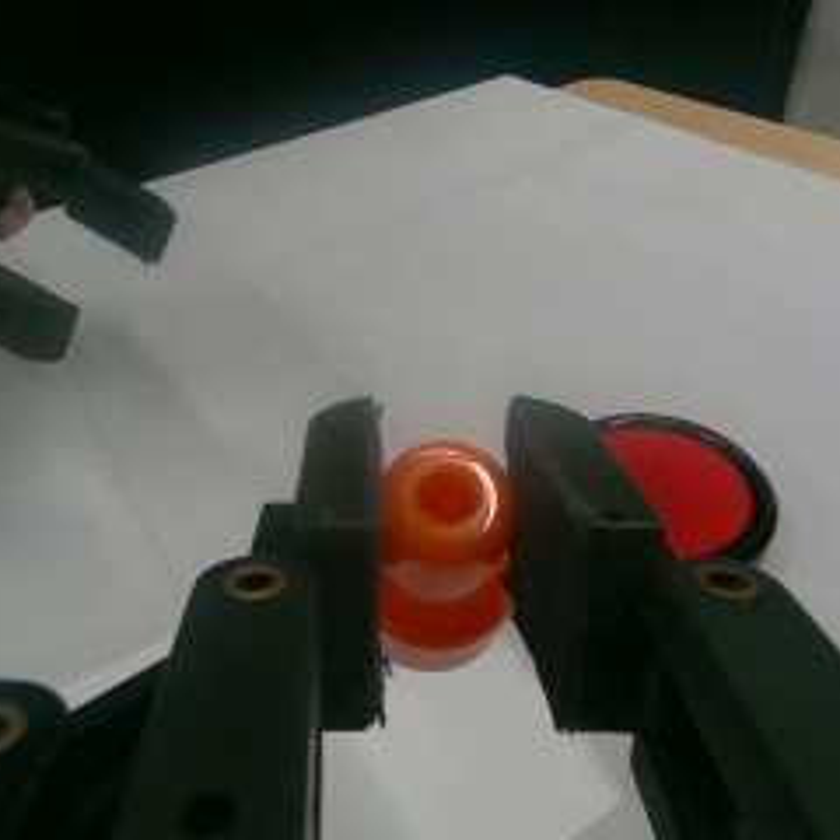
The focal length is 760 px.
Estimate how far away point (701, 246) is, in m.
0.359
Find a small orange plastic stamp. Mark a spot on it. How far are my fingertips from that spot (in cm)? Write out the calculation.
Where the fingertips would meet: at (436, 477), depth ≈ 11.2 cm
Small orange plastic stamp: at (446, 488), depth ≈ 9.7 cm
Ahead = object depth - fingertip depth = 9.7 - 11.2 = -1.5 cm
Right of the fingertips ≈ 0.0 cm
Down from the fingertips ≈ 0.0 cm
Total distance = √(ahead² + right² + down²) = √((-1.5)² + 0.0² + 0.0²) = 1.5 cm
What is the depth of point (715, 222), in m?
0.378
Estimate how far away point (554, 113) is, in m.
0.512
